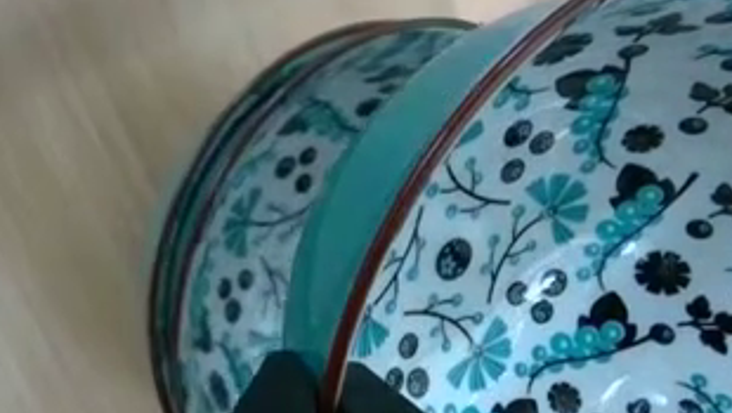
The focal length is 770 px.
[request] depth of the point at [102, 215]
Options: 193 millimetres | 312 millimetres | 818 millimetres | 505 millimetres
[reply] 193 millimetres
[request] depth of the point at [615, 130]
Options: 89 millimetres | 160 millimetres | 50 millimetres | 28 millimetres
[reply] 160 millimetres
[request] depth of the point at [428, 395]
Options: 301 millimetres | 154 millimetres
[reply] 154 millimetres
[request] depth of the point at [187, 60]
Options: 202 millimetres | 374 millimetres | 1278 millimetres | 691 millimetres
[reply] 202 millimetres
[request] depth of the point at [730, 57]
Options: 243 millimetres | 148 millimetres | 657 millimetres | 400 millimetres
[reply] 148 millimetres
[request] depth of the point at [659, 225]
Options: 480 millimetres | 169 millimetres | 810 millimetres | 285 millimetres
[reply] 169 millimetres
